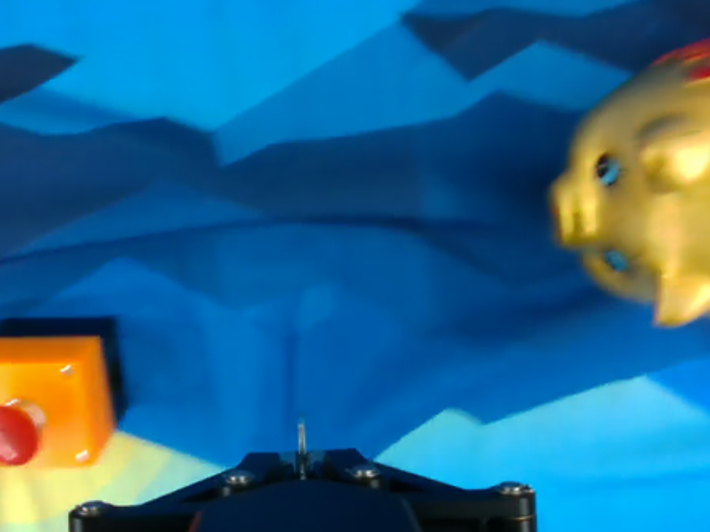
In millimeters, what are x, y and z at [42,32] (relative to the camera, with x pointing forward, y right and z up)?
(392, -174, 130)

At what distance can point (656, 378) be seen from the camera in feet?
1.397

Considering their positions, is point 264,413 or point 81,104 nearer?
point 81,104

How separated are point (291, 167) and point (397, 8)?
0.331 ft

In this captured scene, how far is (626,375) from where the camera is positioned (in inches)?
16.79

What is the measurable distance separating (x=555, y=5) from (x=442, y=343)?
7.56 inches

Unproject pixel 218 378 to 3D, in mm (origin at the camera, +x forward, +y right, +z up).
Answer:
(452, -87, -72)

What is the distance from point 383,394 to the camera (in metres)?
0.440

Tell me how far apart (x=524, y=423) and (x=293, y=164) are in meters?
0.208

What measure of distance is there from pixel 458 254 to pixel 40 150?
247 mm

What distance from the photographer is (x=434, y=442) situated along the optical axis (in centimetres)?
44.8

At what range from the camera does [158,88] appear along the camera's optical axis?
399mm

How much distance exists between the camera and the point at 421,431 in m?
0.446

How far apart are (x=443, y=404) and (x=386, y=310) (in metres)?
0.069

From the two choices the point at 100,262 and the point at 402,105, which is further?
the point at 100,262

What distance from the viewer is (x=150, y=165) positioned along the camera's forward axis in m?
0.405

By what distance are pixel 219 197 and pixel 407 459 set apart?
0.658ft

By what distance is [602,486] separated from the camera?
449mm

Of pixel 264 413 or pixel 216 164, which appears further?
pixel 264 413

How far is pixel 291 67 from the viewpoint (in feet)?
1.279

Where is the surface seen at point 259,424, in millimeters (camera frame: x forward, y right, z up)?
(453, -61, -101)
